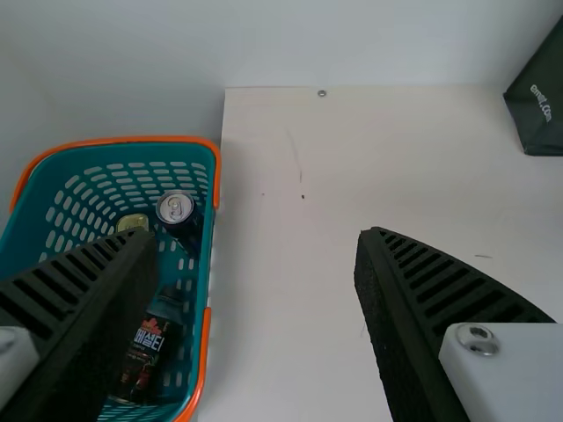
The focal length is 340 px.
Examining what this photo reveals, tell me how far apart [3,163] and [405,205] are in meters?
0.618

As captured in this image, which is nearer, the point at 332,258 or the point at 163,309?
the point at 332,258

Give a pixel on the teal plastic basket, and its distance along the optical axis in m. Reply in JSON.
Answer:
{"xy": [205, 255], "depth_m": 0.397}

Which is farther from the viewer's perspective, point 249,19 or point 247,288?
point 249,19

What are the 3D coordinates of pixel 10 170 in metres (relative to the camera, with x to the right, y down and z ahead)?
(-0.432, -0.057, 0.543)

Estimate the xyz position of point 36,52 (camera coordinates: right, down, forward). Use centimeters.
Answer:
(-38.3, -24.0, 53.1)

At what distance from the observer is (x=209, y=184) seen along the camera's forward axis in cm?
44.4

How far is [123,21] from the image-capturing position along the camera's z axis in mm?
492

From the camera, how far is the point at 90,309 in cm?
8.0

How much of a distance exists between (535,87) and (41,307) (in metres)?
0.655

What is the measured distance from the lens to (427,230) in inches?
18.76

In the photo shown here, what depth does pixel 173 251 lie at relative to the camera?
0.617 metres

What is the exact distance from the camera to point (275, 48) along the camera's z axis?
540 millimetres

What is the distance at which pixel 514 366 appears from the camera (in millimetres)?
59

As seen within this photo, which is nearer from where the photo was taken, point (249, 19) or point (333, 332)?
point (333, 332)

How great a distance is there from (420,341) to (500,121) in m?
0.614

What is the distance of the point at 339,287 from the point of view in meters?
0.443

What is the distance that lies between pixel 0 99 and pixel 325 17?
509 mm
